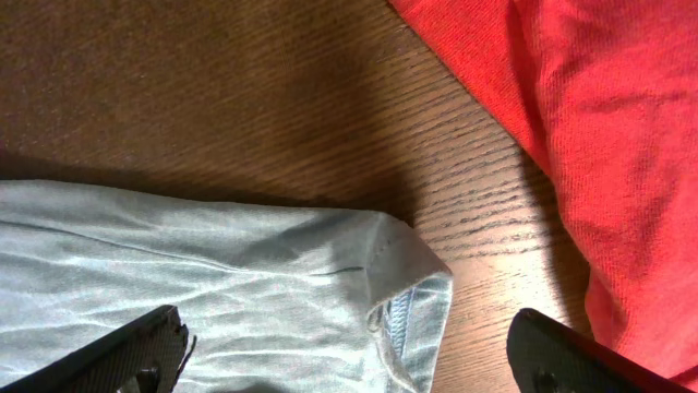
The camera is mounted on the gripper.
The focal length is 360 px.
Looking down the gripper's axis, how far ahead of the tips is the red garment at (578, 67)? Reply in plain English.
2.9 centimeters or so.
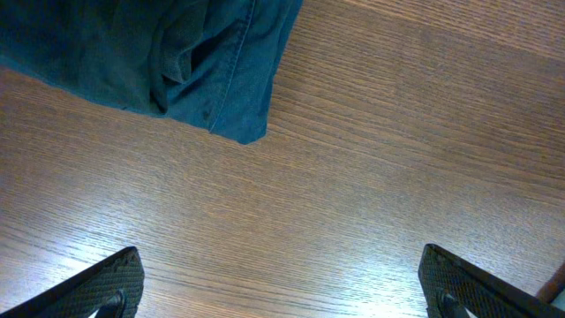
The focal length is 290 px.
Looking down the gripper's axis, how far ahead of the tips is the dark blue cloth at (173, 58)? Reply in plain English.
9.1 centimeters or so.
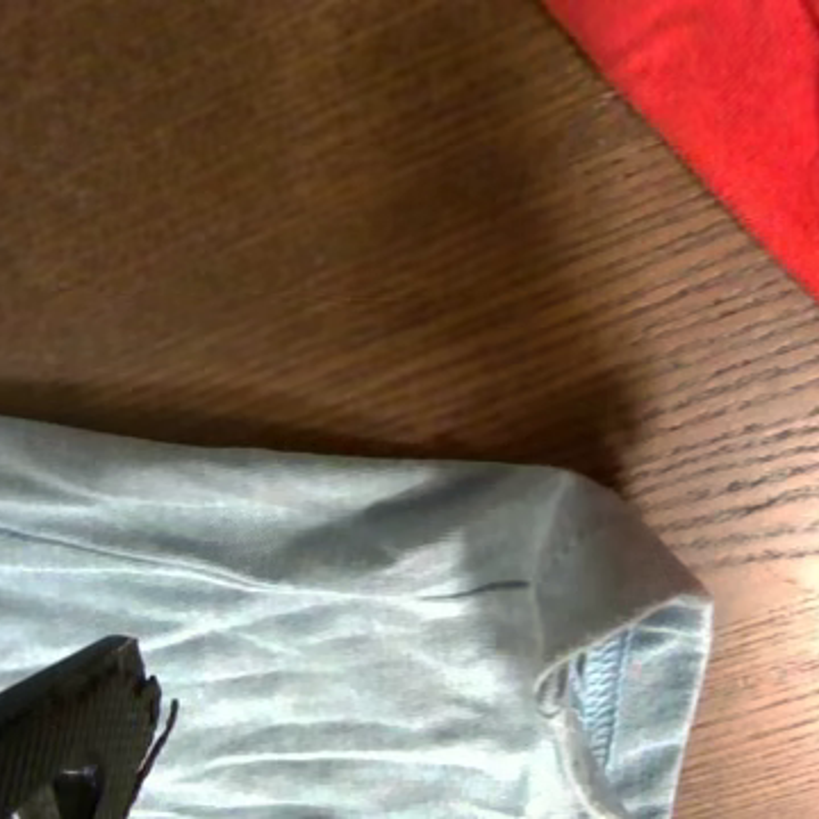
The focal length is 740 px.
Looking down the gripper's axis, how far ahead of the tips is the cloth at (417, 624)? Reply in plain English.
3.7 centimeters or so.
